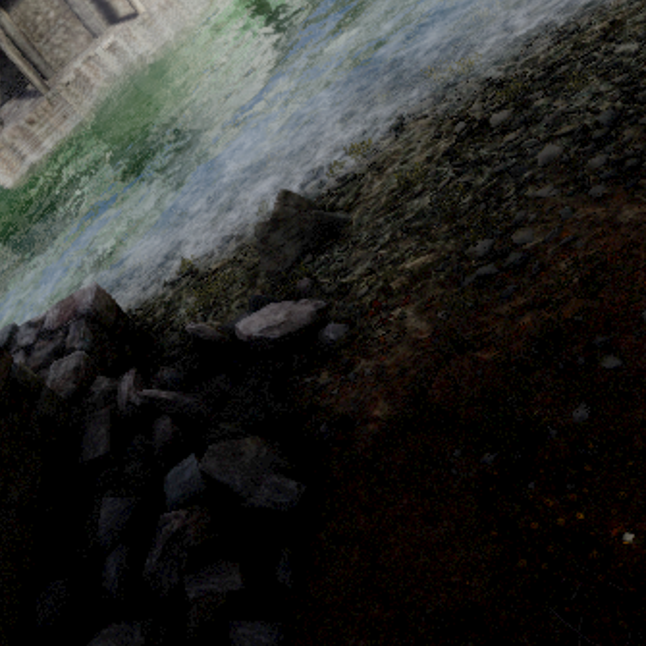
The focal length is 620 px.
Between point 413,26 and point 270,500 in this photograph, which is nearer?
point 270,500

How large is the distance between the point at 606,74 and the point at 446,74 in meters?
3.01

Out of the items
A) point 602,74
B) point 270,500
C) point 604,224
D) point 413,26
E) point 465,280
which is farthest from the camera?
point 413,26

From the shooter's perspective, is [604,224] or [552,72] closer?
[604,224]

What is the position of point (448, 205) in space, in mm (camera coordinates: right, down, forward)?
(1151, -1132, 6269)

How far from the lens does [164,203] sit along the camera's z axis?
13359mm

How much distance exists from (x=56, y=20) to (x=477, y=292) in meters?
24.2

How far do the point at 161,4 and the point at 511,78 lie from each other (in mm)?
17837

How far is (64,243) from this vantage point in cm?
1566

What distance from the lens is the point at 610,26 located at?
7.45 meters

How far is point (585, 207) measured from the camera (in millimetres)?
5122

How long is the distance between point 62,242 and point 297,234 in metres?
10.7

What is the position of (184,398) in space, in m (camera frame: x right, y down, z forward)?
(-1.25, 0.67, 5.34)

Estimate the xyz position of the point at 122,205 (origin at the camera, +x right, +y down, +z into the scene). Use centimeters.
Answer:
(-512, -298, 1502)

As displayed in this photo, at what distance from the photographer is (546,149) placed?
6063mm

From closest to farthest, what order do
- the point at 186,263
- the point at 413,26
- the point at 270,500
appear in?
the point at 270,500 → the point at 186,263 → the point at 413,26

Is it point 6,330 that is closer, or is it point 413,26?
point 6,330

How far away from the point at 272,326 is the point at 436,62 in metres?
6.20

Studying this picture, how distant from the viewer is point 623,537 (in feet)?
10.1

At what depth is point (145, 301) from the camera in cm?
971

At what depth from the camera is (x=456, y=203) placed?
6339mm

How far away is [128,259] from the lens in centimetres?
1211

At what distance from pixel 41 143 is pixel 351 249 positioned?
20.2 meters
